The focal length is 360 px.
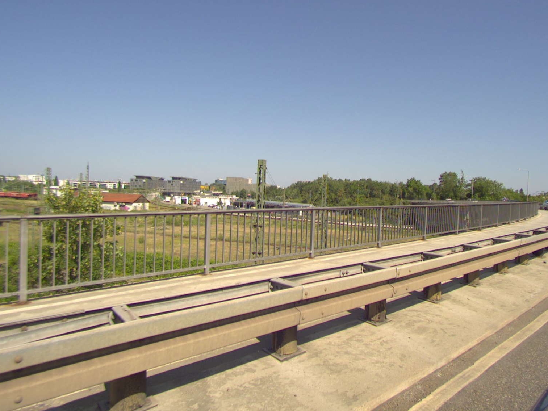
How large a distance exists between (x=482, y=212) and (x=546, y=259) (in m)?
5.91

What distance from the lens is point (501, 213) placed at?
15.2m

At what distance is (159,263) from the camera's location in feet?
131

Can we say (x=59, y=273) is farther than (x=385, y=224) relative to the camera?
Yes

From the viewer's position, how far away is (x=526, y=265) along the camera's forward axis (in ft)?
23.1

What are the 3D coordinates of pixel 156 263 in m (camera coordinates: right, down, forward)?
(-12.97, 6.17, 40.28)

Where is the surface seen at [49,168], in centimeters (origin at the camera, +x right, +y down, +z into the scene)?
(-3322, -526, 5388)

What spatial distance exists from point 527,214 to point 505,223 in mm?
5322

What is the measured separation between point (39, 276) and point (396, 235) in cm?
1704

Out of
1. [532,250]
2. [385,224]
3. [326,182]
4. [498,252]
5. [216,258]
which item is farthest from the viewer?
[216,258]

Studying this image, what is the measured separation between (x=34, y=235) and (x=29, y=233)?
2.9 inches

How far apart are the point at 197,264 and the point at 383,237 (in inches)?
1351

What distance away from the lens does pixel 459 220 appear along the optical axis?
1181 centimetres

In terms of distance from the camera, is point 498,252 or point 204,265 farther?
point 204,265

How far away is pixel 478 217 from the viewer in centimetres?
1299

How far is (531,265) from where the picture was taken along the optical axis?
7088 millimetres

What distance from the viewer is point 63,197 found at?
17.1m

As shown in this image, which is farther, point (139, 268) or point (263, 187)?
point (139, 268)

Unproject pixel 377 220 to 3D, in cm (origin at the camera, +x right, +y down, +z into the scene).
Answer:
(249, 34, 857)

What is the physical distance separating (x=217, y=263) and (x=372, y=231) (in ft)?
112

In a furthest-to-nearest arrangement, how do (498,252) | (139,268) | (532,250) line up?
(139,268) → (532,250) → (498,252)

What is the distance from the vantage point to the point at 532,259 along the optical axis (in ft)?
25.1

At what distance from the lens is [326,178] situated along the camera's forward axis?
35.8 metres
